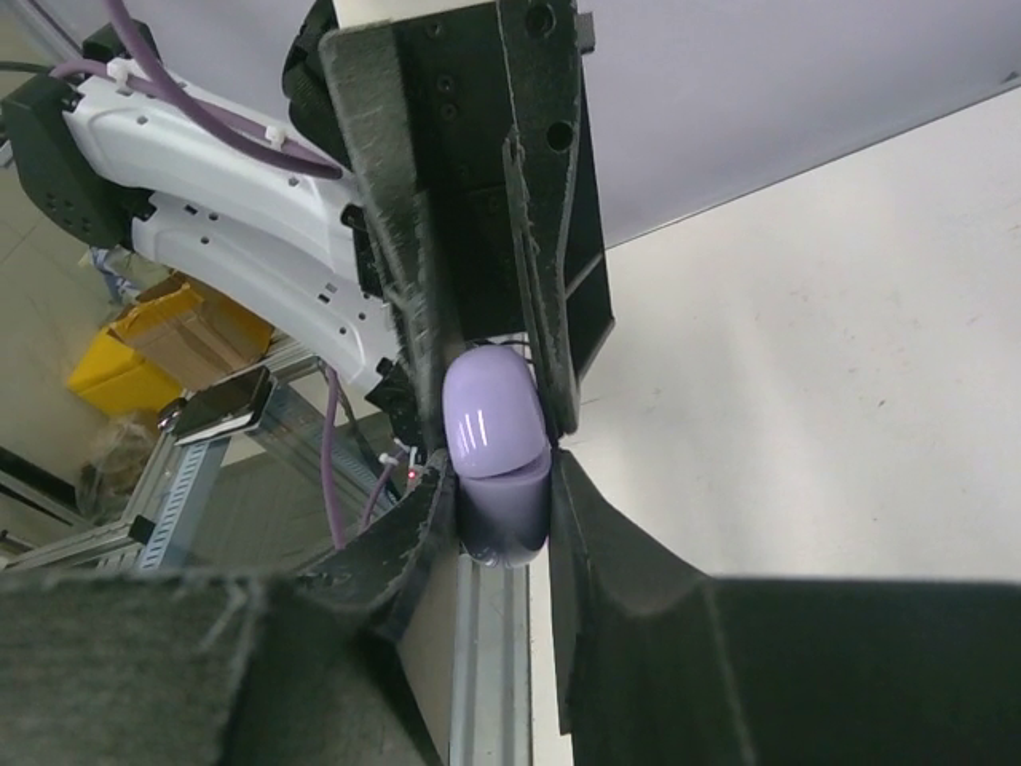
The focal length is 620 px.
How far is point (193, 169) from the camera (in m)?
0.34
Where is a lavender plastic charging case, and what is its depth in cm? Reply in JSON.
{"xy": [498, 442], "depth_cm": 12.4}
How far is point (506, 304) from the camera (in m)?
0.21
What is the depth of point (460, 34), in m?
0.18
